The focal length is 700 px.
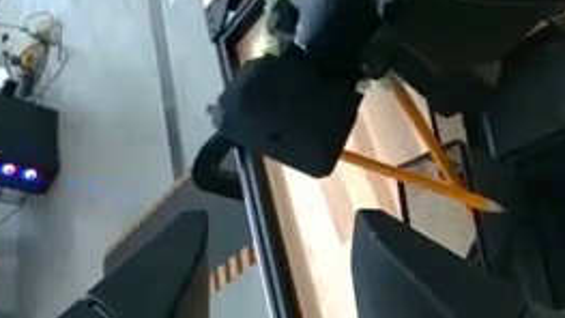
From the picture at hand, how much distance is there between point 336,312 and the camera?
0.638 metres

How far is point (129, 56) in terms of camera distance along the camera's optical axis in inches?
132.66

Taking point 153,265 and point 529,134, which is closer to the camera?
point 153,265

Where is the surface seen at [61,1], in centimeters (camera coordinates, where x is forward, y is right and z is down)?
(439.1, -144.3, -102.7)

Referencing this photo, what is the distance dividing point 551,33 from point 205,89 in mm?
2266

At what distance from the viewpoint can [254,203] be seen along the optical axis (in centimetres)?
74.8

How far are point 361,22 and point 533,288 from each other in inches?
10.47

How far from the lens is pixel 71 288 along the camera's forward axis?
324.3 cm

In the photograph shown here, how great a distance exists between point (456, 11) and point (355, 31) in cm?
5.4

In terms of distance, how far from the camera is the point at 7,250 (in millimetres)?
4050

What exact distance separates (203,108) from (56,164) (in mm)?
1412

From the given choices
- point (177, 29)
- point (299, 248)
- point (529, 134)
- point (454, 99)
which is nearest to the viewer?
point (454, 99)

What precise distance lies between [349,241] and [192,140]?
6.900 ft

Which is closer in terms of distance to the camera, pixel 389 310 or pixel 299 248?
pixel 389 310

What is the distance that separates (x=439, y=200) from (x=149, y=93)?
8.711 feet

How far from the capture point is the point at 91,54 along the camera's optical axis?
375.9cm

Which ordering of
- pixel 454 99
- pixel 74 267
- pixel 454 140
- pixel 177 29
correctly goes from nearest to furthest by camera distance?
pixel 454 99, pixel 454 140, pixel 177 29, pixel 74 267

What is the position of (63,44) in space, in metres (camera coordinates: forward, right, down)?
(4.150, -1.347, -0.704)

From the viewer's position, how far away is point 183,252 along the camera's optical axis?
8.8 cm

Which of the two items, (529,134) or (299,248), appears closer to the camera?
(529,134)

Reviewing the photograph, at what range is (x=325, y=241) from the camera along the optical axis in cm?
66.8

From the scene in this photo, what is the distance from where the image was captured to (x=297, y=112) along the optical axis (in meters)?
0.323

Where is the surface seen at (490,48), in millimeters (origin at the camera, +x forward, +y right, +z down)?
(279, 81, -44)
